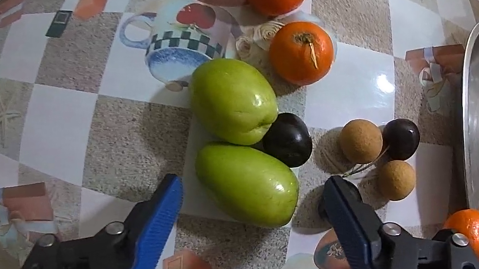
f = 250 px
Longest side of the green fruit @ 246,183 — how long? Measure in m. 0.053 m.
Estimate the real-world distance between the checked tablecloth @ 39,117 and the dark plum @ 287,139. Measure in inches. 6.8 in.
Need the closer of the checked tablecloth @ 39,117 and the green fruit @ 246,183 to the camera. The green fruit.
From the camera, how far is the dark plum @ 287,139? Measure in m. 0.125 m.
